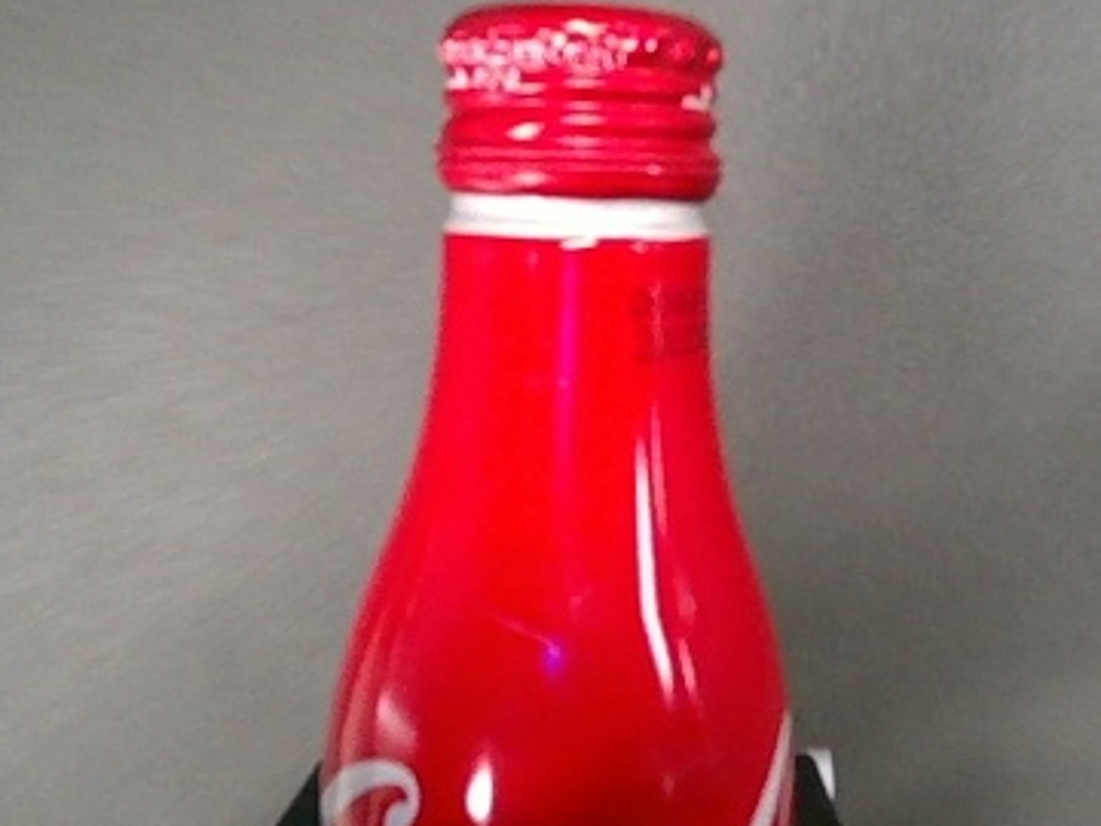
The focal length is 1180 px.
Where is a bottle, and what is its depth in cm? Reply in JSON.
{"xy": [555, 796], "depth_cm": 11.0}
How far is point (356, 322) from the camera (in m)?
0.194
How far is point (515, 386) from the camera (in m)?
0.112
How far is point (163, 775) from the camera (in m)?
0.208
